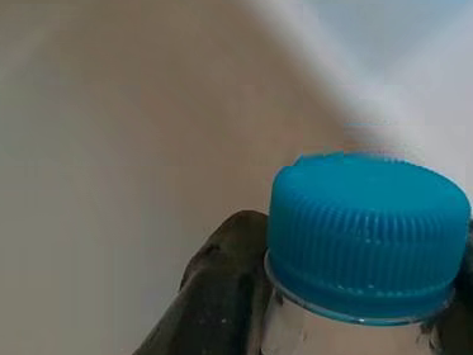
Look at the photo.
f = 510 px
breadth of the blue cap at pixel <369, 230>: 2.7 cm
